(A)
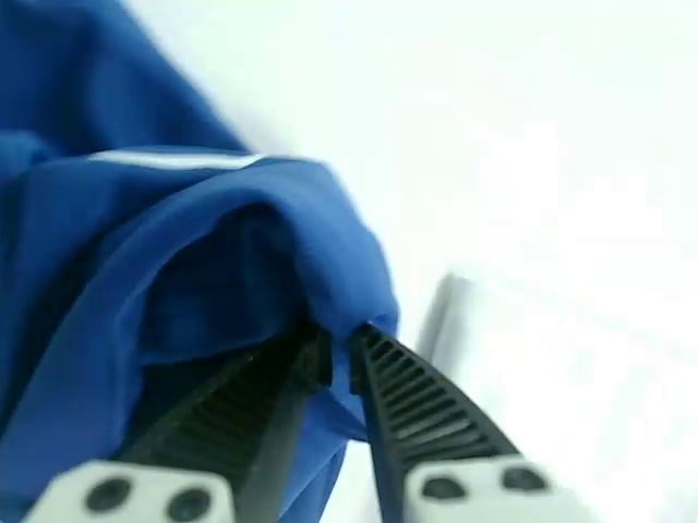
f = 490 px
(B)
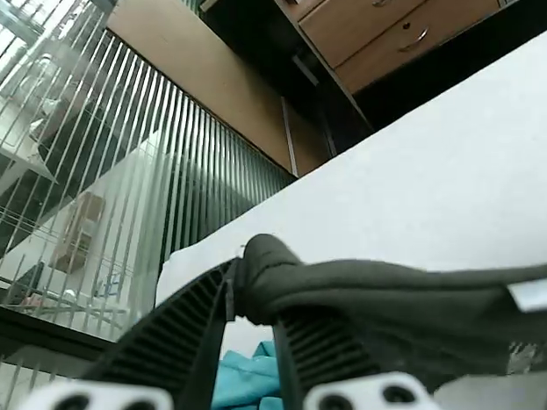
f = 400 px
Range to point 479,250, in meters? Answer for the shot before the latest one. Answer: About 0.226 m
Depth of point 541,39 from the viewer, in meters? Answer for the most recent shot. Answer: About 0.477 m
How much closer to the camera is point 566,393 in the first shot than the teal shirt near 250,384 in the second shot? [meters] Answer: 0.201 m
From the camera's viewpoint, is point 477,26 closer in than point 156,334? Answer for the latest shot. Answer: No
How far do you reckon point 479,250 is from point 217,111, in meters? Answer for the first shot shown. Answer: About 0.128 m
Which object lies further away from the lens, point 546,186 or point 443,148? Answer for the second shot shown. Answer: Point 443,148
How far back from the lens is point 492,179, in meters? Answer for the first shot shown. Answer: About 0.232 m
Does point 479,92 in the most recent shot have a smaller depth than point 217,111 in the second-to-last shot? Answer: No
